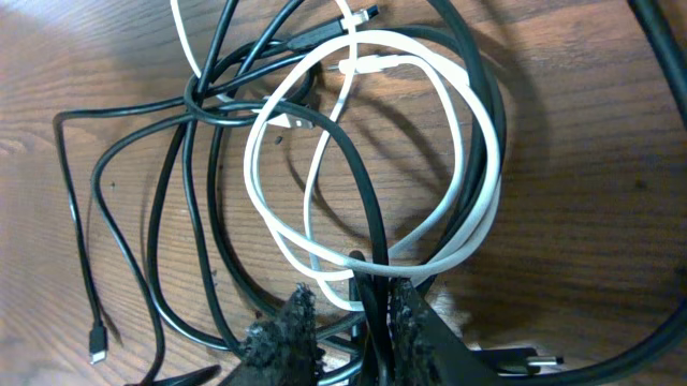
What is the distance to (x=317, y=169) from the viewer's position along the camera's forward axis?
15.7 cm

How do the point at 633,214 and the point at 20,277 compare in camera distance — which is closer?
the point at 633,214

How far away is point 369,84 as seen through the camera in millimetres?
148

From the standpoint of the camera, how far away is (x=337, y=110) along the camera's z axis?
0.501 ft

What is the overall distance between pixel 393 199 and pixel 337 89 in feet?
0.19

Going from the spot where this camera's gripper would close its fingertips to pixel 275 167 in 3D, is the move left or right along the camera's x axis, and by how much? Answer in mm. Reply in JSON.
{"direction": "left", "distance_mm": 32}

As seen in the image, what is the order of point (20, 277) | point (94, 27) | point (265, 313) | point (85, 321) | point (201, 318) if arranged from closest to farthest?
point (265, 313), point (201, 318), point (85, 321), point (94, 27), point (20, 277)

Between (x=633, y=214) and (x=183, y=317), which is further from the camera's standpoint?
(x=183, y=317)

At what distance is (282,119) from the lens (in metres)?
0.16

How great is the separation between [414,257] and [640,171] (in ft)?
0.24

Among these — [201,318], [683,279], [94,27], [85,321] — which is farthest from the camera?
[94,27]

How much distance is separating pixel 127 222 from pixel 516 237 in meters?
0.24

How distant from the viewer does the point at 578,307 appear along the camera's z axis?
101mm

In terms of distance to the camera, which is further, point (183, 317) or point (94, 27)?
point (94, 27)

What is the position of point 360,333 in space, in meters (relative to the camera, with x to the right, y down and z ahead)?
(0.007, 0.054, 0.132)

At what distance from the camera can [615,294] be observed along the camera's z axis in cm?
9.7

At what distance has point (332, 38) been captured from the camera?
0.15 metres

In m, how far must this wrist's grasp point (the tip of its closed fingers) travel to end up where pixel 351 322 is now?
0.04

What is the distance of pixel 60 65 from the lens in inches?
13.46

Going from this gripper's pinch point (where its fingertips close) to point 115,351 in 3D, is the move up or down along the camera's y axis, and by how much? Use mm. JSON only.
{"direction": "down", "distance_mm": 74}

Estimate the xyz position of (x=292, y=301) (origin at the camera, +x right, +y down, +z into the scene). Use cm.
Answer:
(-1.2, 2.8, 8.9)

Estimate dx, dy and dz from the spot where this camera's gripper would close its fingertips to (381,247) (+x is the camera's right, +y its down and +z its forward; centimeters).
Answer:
(1.1, -2.0, 0.1)

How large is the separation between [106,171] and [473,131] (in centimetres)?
27.5

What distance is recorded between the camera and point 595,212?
10.2 centimetres

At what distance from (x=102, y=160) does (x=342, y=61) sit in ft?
0.68

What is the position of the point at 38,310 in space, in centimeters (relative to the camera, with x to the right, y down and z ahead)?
(-27.3, 10.8, 31.1)
